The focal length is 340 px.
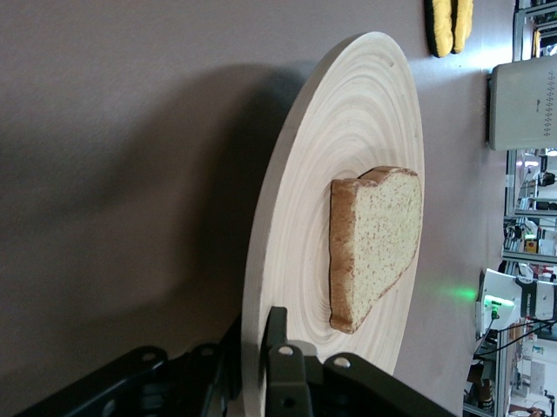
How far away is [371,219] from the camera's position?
0.812 ft

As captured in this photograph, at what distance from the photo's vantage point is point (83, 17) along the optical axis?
0.133 meters

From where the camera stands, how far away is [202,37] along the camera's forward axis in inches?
7.00

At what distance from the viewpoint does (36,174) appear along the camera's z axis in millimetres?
123

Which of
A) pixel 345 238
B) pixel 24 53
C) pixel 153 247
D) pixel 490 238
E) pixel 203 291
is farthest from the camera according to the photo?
pixel 490 238

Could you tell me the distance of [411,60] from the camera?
0.439 meters

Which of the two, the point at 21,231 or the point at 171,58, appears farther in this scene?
the point at 171,58

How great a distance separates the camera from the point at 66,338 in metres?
0.134

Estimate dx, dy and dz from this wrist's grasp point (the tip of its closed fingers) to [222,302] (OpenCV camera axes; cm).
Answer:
(-2.5, -0.9, 3.5)

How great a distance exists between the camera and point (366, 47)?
0.203m

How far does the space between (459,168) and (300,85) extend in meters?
0.589

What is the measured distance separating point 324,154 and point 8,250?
0.166 metres

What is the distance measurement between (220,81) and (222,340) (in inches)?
5.42

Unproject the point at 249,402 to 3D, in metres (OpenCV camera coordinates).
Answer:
(-0.012, 0.072, 0.127)

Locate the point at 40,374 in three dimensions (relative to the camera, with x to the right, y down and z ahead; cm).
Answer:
(-9.2, 6.2, 12.8)

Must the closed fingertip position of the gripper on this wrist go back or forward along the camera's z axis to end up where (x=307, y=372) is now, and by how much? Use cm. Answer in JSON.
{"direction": "back", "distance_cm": 5.2}

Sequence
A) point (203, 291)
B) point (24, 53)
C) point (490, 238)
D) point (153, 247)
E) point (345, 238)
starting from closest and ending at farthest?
point (24, 53)
point (153, 247)
point (203, 291)
point (345, 238)
point (490, 238)

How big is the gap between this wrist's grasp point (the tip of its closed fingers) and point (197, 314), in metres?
0.042

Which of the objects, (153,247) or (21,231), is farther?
(153,247)

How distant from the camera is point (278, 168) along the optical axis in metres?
0.137

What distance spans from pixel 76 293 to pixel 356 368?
0.370 ft

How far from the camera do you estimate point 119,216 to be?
5.85 inches

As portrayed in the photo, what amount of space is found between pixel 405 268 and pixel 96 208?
0.267 meters

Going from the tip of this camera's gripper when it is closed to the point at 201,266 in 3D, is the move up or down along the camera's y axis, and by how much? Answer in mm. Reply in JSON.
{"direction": "up", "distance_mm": 32}

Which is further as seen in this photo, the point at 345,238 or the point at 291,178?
the point at 345,238

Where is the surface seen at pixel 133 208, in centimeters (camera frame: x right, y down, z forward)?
(-6.7, -0.2, 15.3)

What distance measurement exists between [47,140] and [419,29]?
0.491 m
